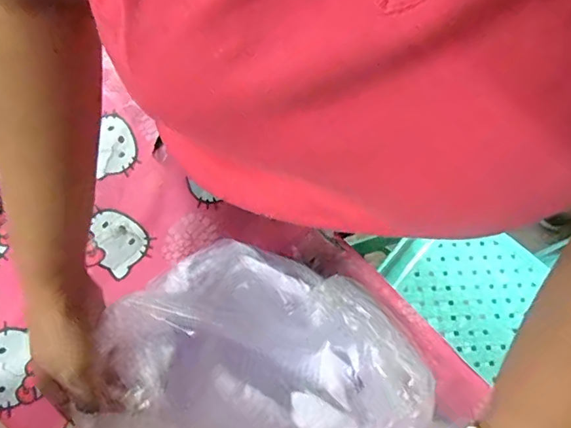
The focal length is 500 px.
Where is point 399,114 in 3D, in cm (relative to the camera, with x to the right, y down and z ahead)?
(4.8, -4.4, 22.8)

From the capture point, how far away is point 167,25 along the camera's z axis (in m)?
0.212

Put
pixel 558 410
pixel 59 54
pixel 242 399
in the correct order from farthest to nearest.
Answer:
pixel 242 399 > pixel 558 410 > pixel 59 54

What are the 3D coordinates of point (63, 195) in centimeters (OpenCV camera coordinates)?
(-16.2, -1.4, 34.6)

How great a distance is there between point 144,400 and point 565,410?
29.8cm

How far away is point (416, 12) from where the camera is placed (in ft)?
0.615

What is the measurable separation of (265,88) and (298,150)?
0.040 meters

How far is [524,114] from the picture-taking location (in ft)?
0.722

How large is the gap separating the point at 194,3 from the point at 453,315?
2.131 feet

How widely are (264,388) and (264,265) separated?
0.118 meters

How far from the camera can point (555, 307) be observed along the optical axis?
0.397 m

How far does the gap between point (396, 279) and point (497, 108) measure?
0.559 metres

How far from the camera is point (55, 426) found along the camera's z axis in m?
0.495

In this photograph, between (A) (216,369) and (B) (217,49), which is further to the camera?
(A) (216,369)

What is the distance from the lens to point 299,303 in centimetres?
48.6

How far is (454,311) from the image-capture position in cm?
75.1

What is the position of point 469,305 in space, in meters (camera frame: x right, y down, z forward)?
(0.252, 0.129, 0.756)

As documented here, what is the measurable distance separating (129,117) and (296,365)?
1.177ft

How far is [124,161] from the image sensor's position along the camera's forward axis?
1.965 ft

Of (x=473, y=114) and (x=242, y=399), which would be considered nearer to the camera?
(x=473, y=114)

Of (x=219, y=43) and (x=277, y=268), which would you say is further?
(x=277, y=268)

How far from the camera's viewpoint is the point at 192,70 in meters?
0.222

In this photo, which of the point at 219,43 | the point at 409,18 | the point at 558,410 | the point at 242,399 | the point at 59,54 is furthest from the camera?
the point at 242,399
